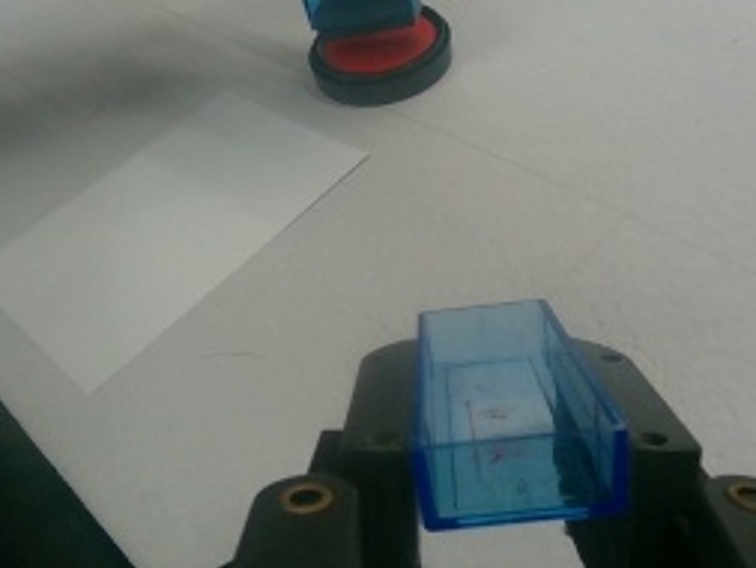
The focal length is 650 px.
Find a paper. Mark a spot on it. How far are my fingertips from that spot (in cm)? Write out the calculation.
Where the fingertips would meet: pixel (483, 395), depth: about 11.2 cm
Paper: pixel (115, 264), depth: about 26.7 cm
Ahead = object depth - fingertip depth = 26.7 - 11.2 = 15.5 cm
Right of the fingertips: about -14.0 cm
Down from the fingertips: about -4.5 cm
Distance = sqrt(ahead^2 + right^2 + down^2) = sqrt(15.5^2 + (-14.0)^2 + (-4.5)^2) = 21.4 cm
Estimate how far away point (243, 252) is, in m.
0.259
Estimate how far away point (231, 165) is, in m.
0.292
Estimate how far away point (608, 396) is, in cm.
8.5
